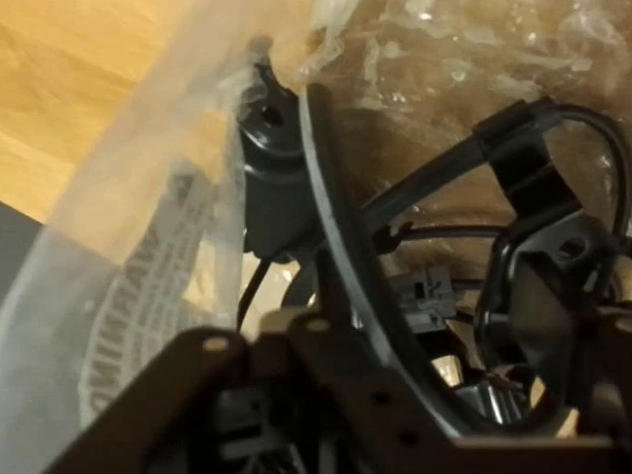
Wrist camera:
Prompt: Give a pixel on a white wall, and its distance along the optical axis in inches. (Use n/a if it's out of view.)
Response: n/a

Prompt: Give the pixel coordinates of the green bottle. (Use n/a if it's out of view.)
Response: n/a

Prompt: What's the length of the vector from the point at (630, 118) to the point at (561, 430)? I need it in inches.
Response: ~3.2 inches

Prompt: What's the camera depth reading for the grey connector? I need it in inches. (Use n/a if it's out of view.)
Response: The camera is 8.7 inches from the grey connector.

